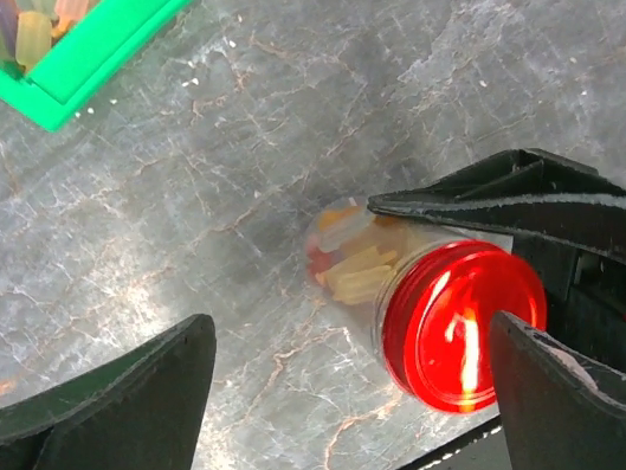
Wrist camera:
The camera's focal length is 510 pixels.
Operator: How far apart sideways are the gripper tips and the jar, and in what direction?
Robot: 2.4 centimeters right
Operator: Test item: indicate whether the red lid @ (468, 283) is located left or right of the gripper.
Robot: Right
Operator: Moving forward 6 centimeters along where it's aimed, does the hand stay short of the red lid? True or false?
Robot: False
